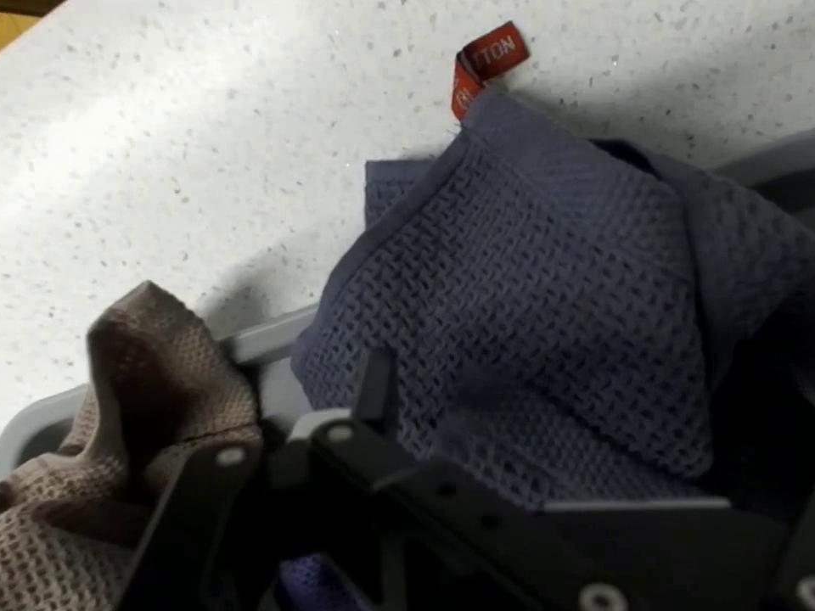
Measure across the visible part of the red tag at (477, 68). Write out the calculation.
Real size ≈ 3.1 cm
Endpoints: (451, 93), (519, 31)
Size in the image = √((519 − 451)² + (93 − 31)²) = 92 px
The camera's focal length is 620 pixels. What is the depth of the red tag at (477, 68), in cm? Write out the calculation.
Depth = focal length × real size ÷ size in the image = 620 × 3.1 ÷ 92 = 20.9 cm
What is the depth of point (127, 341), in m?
0.22
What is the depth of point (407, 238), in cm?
18.7
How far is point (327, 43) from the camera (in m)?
0.21
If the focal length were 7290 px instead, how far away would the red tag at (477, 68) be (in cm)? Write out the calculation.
Depth = focal length × real size ÷ size in the image = 7290 × 3.1 ÷ 92 = 245.6 cm
